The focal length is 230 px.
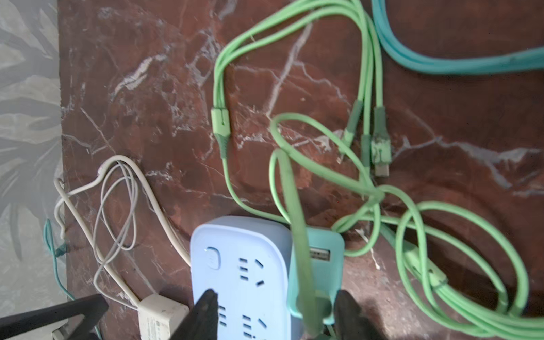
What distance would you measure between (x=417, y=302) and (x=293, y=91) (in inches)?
5.77

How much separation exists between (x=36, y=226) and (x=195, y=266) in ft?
1.589

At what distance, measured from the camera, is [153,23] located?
24.8 cm

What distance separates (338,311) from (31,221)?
0.622 metres

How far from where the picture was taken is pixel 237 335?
18.1 centimetres

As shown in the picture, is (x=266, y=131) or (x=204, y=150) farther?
(x=204, y=150)

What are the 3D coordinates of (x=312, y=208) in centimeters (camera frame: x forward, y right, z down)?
(17.2, 3.0, 2.7)

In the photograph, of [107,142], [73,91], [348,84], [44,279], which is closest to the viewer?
[348,84]

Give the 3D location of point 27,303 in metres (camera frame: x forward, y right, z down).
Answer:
(0.475, -0.503, 0.256)

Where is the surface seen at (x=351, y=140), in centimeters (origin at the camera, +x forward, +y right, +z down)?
(14.7, 5.1, -1.8)

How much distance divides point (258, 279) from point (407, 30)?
177mm

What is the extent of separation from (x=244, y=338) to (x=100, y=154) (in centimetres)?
31.2

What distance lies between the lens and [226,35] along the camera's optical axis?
0.654ft

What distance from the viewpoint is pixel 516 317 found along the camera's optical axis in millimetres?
113

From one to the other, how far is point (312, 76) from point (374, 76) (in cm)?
4.2

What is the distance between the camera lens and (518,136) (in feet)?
0.369

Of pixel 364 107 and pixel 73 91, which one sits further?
pixel 73 91

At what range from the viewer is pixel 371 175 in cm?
14.8

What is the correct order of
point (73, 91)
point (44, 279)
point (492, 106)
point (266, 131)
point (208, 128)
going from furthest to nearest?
point (44, 279) → point (73, 91) → point (208, 128) → point (266, 131) → point (492, 106)

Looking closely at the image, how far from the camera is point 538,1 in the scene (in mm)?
105

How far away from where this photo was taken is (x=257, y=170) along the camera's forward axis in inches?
7.68

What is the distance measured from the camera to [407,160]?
5.43 inches

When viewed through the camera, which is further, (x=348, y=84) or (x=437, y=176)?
(x=348, y=84)
